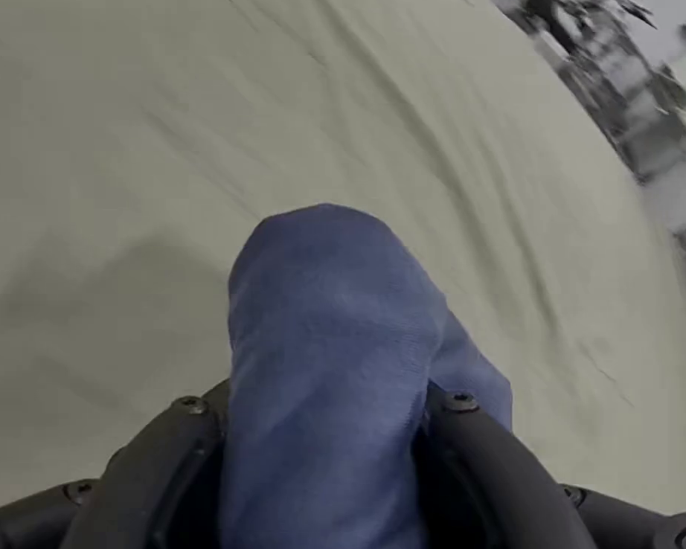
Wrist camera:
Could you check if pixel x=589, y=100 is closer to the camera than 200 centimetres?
No.
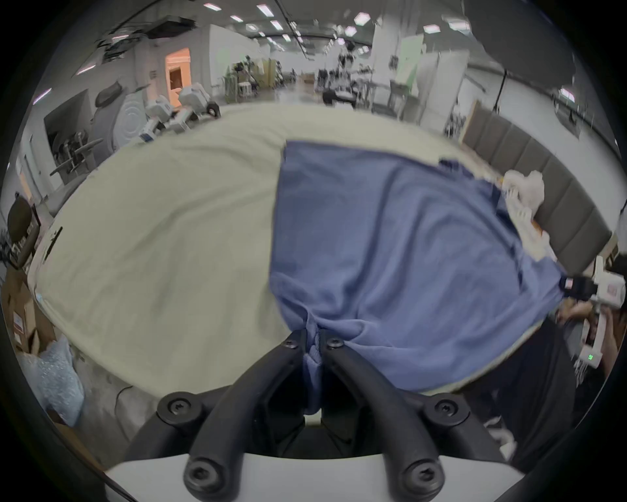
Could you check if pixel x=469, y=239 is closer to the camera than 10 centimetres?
No.
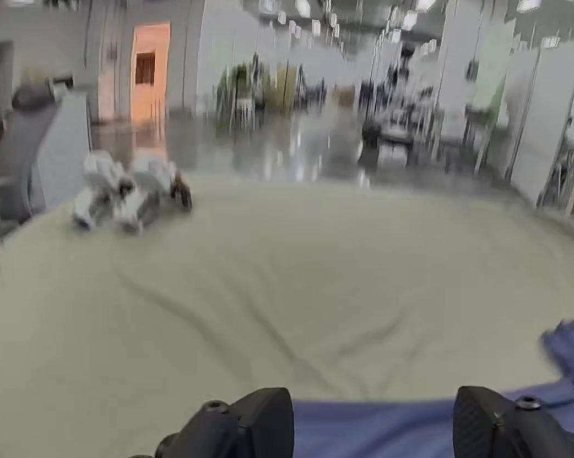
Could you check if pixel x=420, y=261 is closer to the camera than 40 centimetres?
No.
